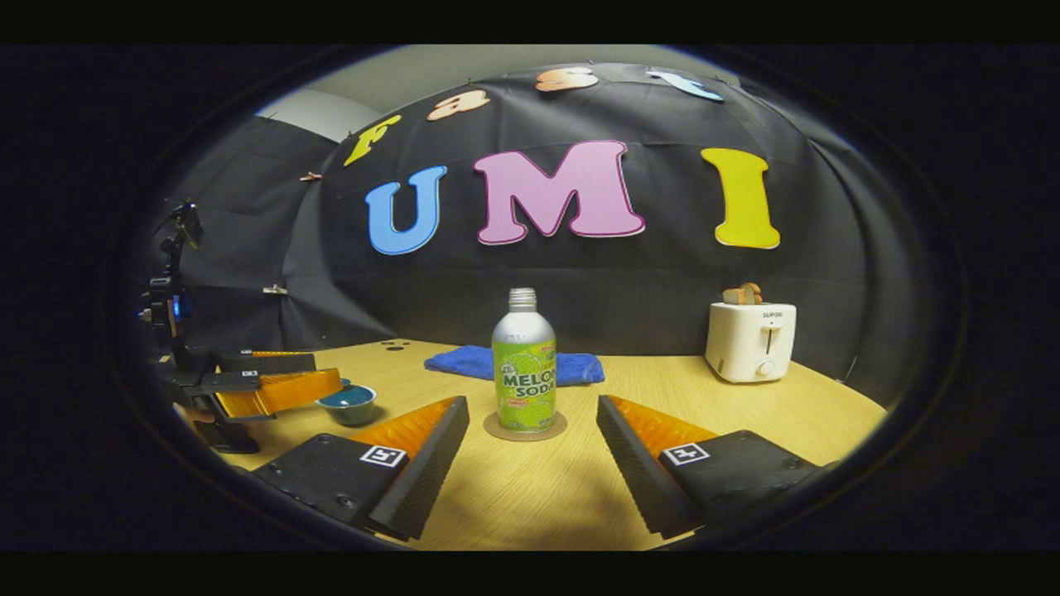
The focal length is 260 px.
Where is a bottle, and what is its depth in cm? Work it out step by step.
Location: (524, 336)
Opposite edges: (493, 360), (555, 360)
Size in the image = 555 - 493 = 62 px
True size ≈ 6.4 cm
Depth = focal length × true size / size in the image = 260 × 6.4 / 62 = 26.8 cm
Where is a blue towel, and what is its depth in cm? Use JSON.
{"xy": [469, 361], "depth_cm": 52.3}
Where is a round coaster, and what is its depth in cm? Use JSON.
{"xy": [491, 425], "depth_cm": 28.9}
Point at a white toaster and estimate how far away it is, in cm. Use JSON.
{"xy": [752, 328], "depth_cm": 31.5}
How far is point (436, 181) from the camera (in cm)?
61.6
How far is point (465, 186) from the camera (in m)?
0.601
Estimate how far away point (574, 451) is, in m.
0.231
